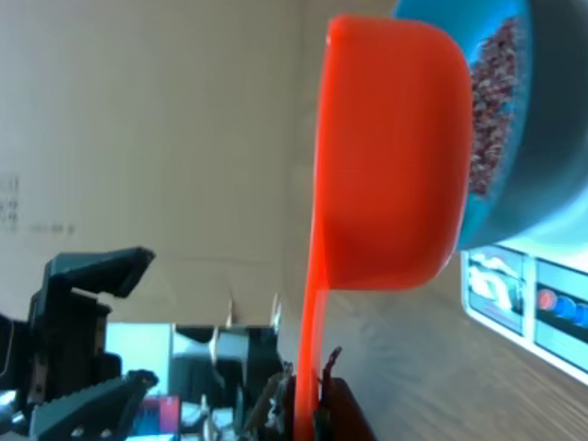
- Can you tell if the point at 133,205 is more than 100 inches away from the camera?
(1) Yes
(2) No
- 2
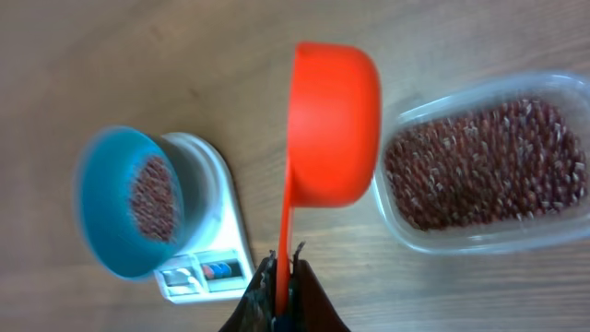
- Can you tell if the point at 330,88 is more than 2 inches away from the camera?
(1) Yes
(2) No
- 1
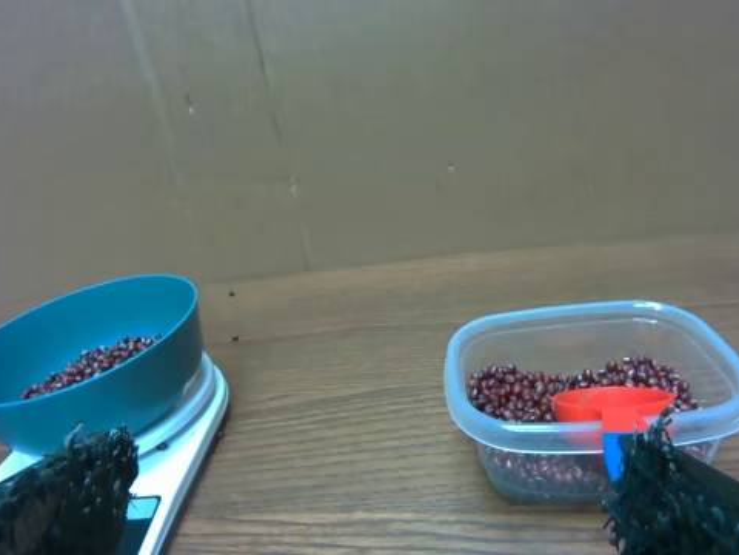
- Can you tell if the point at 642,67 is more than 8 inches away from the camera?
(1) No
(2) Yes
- 2
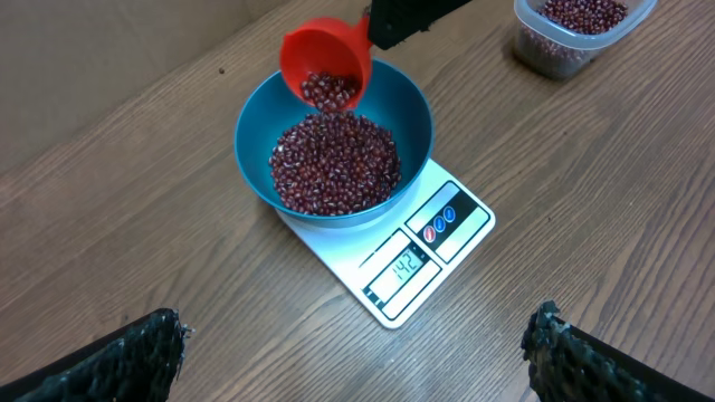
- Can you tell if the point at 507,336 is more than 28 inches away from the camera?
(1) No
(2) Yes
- 1
